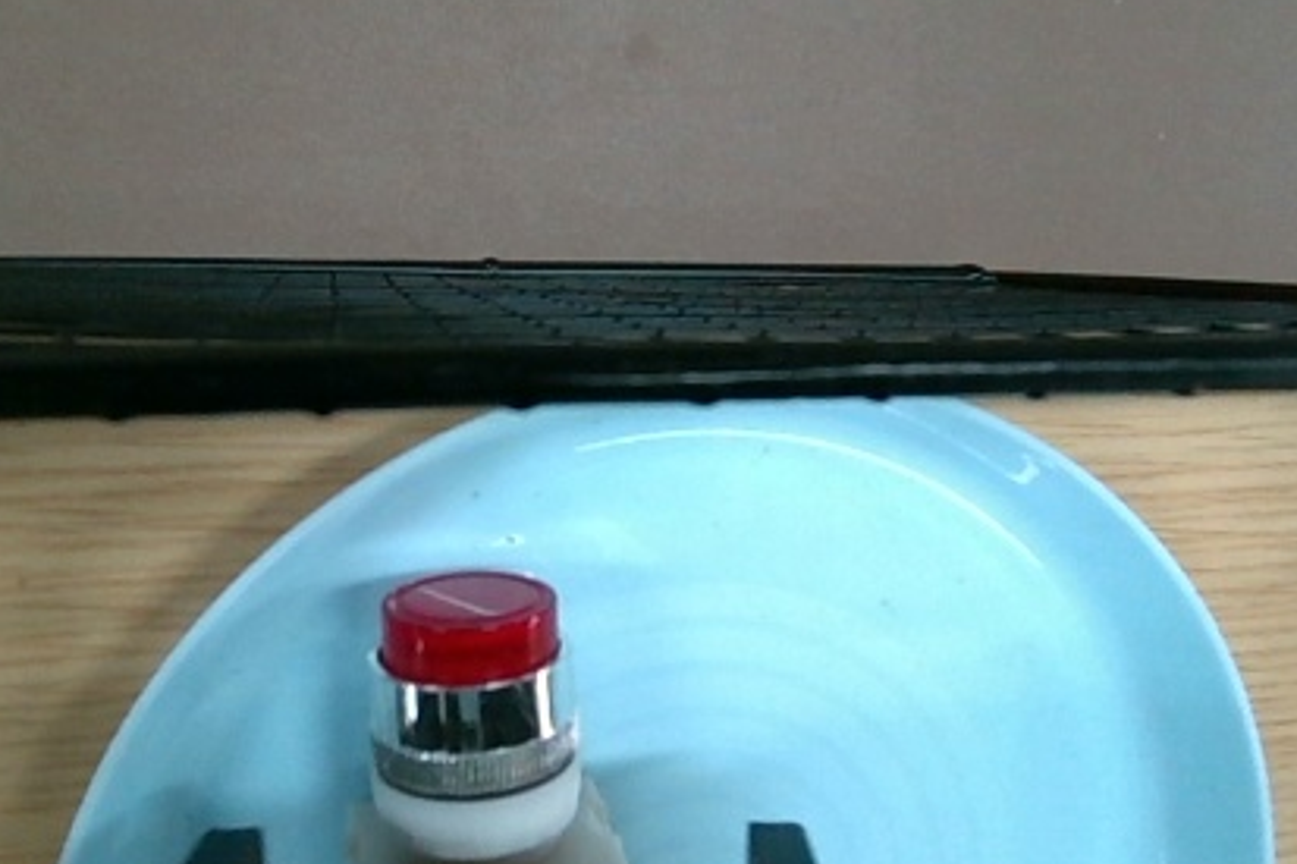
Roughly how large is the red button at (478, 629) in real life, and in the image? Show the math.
Physical size ≈ 2.3 cm
Opposite edges: (384, 629), (557, 629)
Apparent size = 557 - 384 = 173 px
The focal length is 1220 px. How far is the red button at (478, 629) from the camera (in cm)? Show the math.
Distance = focal length × physical size / apparent size = 1220 × 2.3 / 173 = 16.2 cm
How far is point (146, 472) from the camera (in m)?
0.17
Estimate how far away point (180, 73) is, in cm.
31.2
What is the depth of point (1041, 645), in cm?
20.0
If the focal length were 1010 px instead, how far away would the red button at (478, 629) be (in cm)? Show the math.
Distance = focal length × physical size / apparent size = 1010 × 2.3 / 173 = 13.4 cm
